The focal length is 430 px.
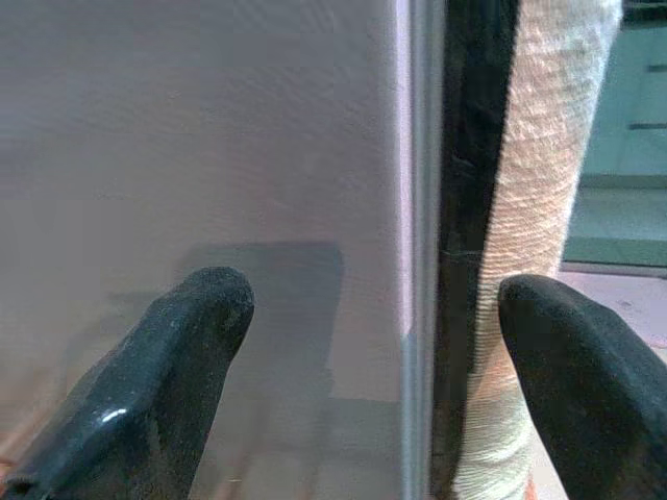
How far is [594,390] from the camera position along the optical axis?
0.066 metres

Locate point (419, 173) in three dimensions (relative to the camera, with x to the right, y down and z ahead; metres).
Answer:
(0.019, -0.017, 0.095)

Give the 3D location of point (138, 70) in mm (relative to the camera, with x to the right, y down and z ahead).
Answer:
(-46, -42, 99)

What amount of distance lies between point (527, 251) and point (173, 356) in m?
0.081

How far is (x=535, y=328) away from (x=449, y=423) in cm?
7.3

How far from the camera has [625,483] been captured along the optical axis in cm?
6.1

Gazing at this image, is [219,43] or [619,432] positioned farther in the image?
[219,43]

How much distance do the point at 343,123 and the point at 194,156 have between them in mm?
41

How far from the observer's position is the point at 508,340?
0.099 meters

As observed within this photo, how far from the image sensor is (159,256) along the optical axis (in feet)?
0.444

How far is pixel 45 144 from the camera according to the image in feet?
0.390

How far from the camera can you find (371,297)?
0.125 meters

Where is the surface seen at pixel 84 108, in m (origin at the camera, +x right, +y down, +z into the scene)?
(-0.065, -0.036, 0.109)

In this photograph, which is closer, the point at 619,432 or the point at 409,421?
the point at 619,432

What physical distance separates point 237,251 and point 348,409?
7.8cm

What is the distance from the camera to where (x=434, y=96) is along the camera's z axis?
0.085 meters

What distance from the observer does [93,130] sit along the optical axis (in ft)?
0.368

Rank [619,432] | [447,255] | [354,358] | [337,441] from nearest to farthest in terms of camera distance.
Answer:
1. [619,432]
2. [447,255]
3. [354,358]
4. [337,441]

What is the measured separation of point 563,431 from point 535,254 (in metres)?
0.043

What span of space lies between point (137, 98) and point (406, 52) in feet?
0.216

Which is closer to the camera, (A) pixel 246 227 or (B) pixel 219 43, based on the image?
(B) pixel 219 43

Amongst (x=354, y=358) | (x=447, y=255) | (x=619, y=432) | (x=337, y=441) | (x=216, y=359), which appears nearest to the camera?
(x=619, y=432)

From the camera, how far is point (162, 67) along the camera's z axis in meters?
0.097
